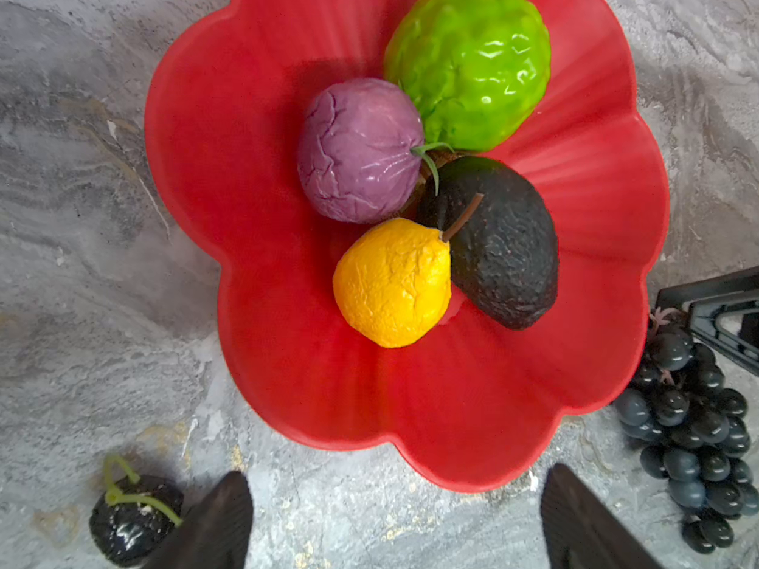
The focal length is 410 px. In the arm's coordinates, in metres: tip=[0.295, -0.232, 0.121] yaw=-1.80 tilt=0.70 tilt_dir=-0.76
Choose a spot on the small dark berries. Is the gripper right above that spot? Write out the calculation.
Small dark berries: pixel (132, 518)
Going straight down, the gripper lands at: (325, 427)
Offset right in the picture ~ -0.063 m
Offset up in the picture ~ -0.030 m
Picture right, in the arm's axes = (cos(yaw), sin(yaw)) = (cos(-1.80), sin(-1.80)) = (-0.227, -0.974)
Picture up, in the arm's axes = (-sin(yaw), cos(yaw)) = (0.974, -0.227)
Move = offset right * picture right + offset up * picture up = -0.063 * (-0.227, -0.974) + (-0.030) * (0.974, -0.227) = (-0.015, 0.068) m
Target = tip + move = (0.295, -0.232) + (-0.015, 0.068) = (0.280, -0.164) m
Distance to move = sqrt((-0.015)**2 + 0.068**2) = 0.070 m
Lined up (within 0.02 m)? 0.070 >= 0.02, so no
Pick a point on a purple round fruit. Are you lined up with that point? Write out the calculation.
Purple round fruit: pixel (360, 149)
Going straight down, the gripper lands at: (325, 427)
Offset right in the picture ~ 0.009 m
Offset up in the picture ~ 0.097 m
Picture right, in the arm's axes = (cos(yaw), sin(yaw)) = (cos(-1.80), sin(-1.80)) = (-0.227, -0.974)
Picture up, in the arm's axes = (-sin(yaw), cos(yaw)) = (0.974, -0.227)
Move = offset right * picture right + offset up * picture up = 0.009 * (-0.227, -0.974) + 0.097 * (0.974, -0.227) = (0.092, -0.031) m
Target = tip + move = (0.295, -0.232) + (0.092, -0.031) = (0.387, -0.263) m
Distance to move = sqrt(0.092**2 + (-0.031)**2) = 0.097 m
Lined up (within 0.02 m)? 0.097 >= 0.02, so no
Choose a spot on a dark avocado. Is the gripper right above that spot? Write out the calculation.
Dark avocado: pixel (502, 244)
Going straight down, the gripper lands at: (325, 427)
Offset right in the picture ~ 0.076 m
Offset up in the picture ~ 0.066 m
Picture right, in the arm's axes = (cos(yaw), sin(yaw)) = (cos(-1.80), sin(-1.80)) = (-0.227, -0.974)
Picture up, in the arm's axes = (-sin(yaw), cos(yaw)) = (0.974, -0.227)
Move = offset right * picture right + offset up * picture up = 0.076 * (-0.227, -0.974) + 0.066 * (0.974, -0.227) = (0.047, -0.089) m
Target = tip + move = (0.295, -0.232) + (0.047, -0.089) = (0.342, -0.321) m
Distance to move = sqrt(0.047**2 + (-0.089)**2) = 0.101 m
Lined up (within 0.02 m)? 0.101 >= 0.02, so no
